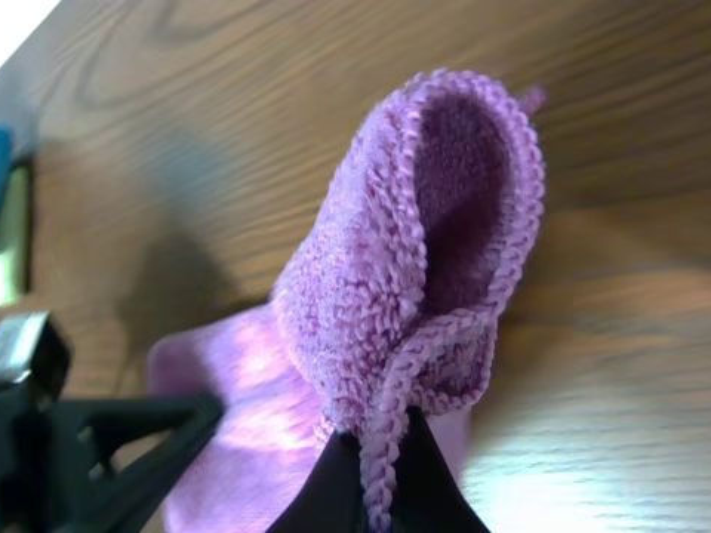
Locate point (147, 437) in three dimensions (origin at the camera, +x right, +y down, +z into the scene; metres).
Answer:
(-0.115, 0.095, 0.271)

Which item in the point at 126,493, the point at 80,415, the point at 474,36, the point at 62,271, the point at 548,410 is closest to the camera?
the point at 548,410

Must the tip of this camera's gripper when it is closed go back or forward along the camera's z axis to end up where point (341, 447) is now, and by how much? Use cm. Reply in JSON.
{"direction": "back", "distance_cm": 1.7}

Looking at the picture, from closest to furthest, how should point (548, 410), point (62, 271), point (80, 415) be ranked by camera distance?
point (548, 410)
point (80, 415)
point (62, 271)

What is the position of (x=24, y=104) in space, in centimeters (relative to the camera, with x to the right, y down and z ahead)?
(-30.6, -15.1, 45.7)

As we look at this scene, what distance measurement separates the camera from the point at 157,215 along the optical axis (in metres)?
0.319

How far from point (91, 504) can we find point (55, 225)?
0.913 feet

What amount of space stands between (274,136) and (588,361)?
0.185m

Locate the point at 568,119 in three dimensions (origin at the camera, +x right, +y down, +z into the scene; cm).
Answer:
(7.6, -5.3, 16.7)

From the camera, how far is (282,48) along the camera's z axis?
25.5cm

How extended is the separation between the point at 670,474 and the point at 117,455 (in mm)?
265

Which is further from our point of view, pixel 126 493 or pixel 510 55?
pixel 126 493

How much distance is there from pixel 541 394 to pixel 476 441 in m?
0.033

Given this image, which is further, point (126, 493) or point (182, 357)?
point (182, 357)

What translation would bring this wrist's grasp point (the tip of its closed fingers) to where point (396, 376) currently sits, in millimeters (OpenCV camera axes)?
(2, -16, -16)

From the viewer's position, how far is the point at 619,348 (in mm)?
155

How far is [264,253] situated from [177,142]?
0.360 ft

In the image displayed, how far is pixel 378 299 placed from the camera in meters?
0.086

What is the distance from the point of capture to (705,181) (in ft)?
0.466

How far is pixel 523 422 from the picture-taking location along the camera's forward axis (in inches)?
6.82

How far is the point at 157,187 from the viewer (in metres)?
0.320

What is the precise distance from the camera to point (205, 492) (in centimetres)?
24.3

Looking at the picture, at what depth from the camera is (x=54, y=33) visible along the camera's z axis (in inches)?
16.74

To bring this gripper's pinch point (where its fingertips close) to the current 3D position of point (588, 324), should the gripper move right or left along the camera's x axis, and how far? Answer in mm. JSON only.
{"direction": "right", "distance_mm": 76}

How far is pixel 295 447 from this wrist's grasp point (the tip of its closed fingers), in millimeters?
135

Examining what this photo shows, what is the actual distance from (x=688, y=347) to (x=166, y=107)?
31.3cm

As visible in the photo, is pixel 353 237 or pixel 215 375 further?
pixel 215 375
